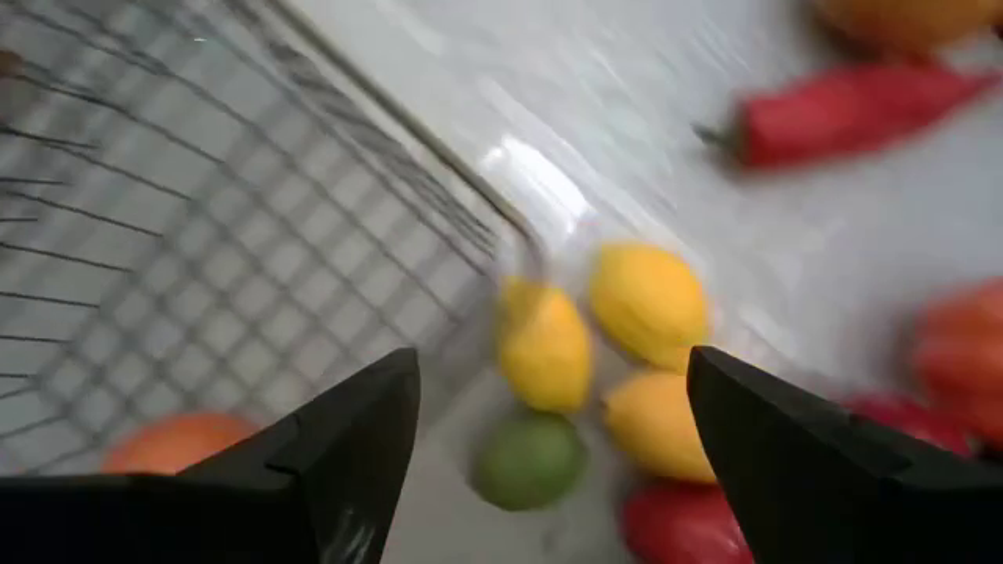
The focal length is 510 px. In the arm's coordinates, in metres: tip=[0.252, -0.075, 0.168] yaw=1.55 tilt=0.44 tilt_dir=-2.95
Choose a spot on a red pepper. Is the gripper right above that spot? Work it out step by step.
Red pepper: at (848, 107)
Where the gripper would land: (559, 346)
Offset right in the image ≈ 0.141 m
Offset up in the image ≈ 0.116 m
Image right, in the arm's axes = (cos(yaw), sin(yaw)) = (cos(1.55), sin(1.55)) = (0.021, 1.000)
Image up, in the arm's axes = (-sin(yaw), cos(yaw)) = (-1.000, 0.021)
Move = offset right · image right + offset up · image up = 0.141 · (0.021, 1.000) + 0.116 · (-1.000, 0.021) = (-0.113, 0.143) m
Goal = tip + move = (0.252, -0.075) + (-0.113, 0.143) = (0.139, 0.068) m
Length of the move = √((-0.113)² + 0.143²) = 0.182 m
Lined up (within 0.02 m)? 0.182 ≥ 0.02, so no
